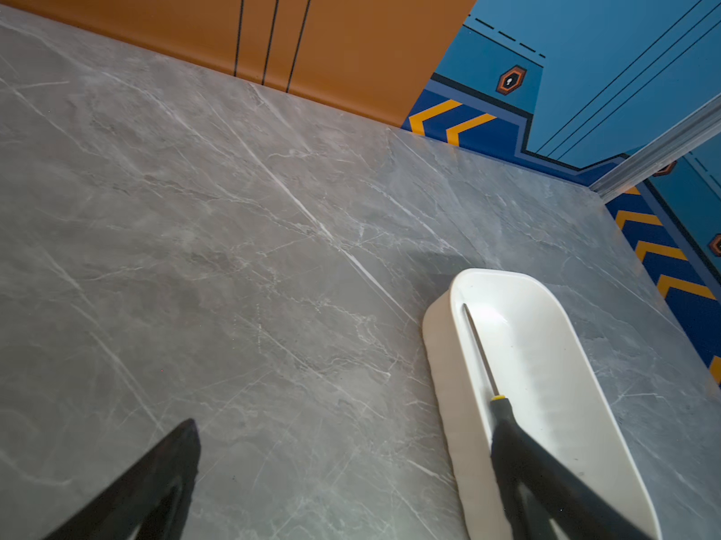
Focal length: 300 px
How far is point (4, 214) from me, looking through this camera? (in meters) Approx. 0.212 m.
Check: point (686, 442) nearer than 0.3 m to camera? No.
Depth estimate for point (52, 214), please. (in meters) Approx. 0.225 m.
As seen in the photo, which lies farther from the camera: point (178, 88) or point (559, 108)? Point (559, 108).
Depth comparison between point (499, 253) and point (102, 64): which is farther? Point (499, 253).
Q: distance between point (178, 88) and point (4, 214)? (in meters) Approx. 0.205 m.
